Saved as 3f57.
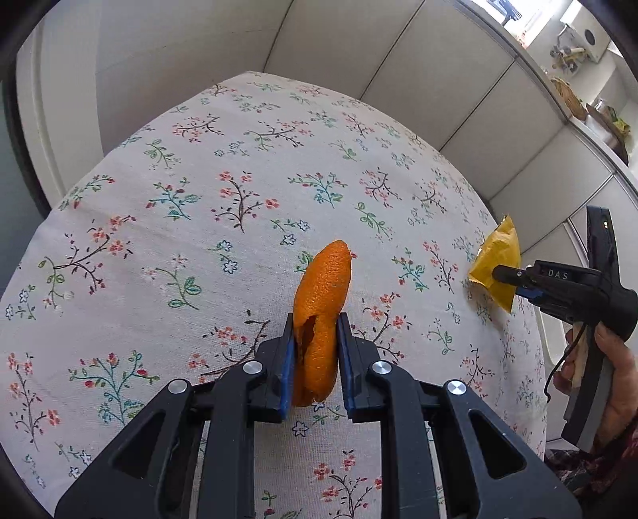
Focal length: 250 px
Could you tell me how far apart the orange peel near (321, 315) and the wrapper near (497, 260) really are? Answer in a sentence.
The distance from the orange peel near (321, 315) to the wrapper near (497, 260) is 23.6 centimeters.

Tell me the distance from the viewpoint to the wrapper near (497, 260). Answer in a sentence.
The picture puts the wrapper near (497, 260) at a depth of 22.5 centimeters.

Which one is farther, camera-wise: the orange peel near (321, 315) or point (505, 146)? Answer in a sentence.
Of the orange peel near (321, 315) and point (505, 146), the camera is farther from point (505, 146).

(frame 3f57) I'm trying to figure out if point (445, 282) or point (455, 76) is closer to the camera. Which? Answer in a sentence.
Between point (445, 282) and point (455, 76), the one closer to the camera is point (445, 282).

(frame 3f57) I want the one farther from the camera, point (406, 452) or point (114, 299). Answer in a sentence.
Depth comparison of point (406, 452) and point (114, 299): the farther is point (114, 299).

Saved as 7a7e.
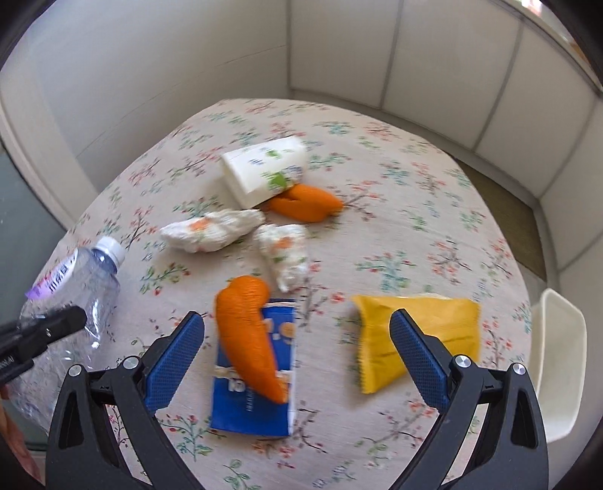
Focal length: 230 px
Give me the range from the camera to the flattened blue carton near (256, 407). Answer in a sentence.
In this image, the depth of the flattened blue carton near (256, 407) is roughly 12.6 centimeters.

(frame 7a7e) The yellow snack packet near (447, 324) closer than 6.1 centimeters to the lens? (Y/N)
N.

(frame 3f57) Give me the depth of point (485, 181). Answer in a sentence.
Point (485, 181) lies at roughly 93.7 centimeters from the camera.

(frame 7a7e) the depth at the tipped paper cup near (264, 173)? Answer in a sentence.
The camera sees the tipped paper cup near (264, 173) at a depth of 19.9 centimeters.

